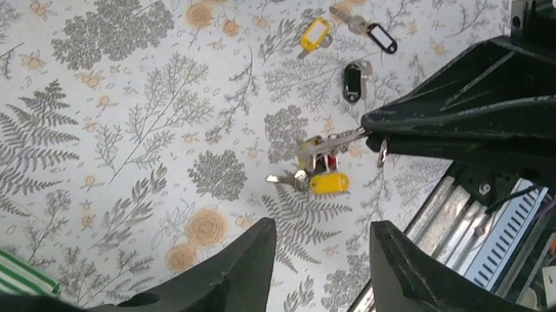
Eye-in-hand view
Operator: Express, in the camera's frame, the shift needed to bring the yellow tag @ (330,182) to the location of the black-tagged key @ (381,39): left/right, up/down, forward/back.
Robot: 0.067 metres right; 0.186 metres up; 0.054 metres forward
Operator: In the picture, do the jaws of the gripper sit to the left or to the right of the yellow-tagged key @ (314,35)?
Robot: right
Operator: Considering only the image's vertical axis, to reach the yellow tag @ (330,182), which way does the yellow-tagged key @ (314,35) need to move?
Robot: down
